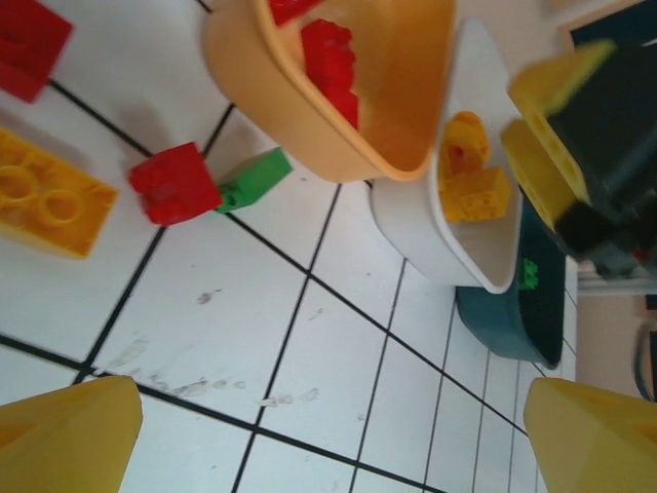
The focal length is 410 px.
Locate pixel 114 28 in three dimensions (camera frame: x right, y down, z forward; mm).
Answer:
(-102, -106, 194)

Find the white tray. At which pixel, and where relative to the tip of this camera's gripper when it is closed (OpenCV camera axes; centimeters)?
[431, 247], offset (8.0, -3.6, 22.0)

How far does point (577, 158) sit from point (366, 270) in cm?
18.6

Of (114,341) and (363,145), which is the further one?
(363,145)

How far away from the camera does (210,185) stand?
188 millimetres

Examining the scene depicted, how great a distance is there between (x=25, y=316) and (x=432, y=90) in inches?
11.35

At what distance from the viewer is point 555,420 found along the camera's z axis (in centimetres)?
8.2

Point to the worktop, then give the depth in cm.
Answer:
(339,339), 28.8 cm

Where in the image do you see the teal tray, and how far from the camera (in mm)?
(513, 318), 374 mm

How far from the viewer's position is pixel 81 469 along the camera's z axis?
7.4cm

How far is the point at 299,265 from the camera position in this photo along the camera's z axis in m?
0.268

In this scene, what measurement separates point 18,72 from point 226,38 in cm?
9.6

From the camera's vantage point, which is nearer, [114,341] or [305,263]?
[114,341]

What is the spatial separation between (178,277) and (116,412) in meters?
0.126

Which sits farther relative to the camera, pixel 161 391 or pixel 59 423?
pixel 161 391

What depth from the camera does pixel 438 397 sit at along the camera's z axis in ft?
1.246

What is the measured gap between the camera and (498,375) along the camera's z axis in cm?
48.9

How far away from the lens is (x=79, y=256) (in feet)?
0.504

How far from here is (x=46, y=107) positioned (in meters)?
0.170

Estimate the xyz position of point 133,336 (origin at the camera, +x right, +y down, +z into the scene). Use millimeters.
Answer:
(-89, 40, 186)
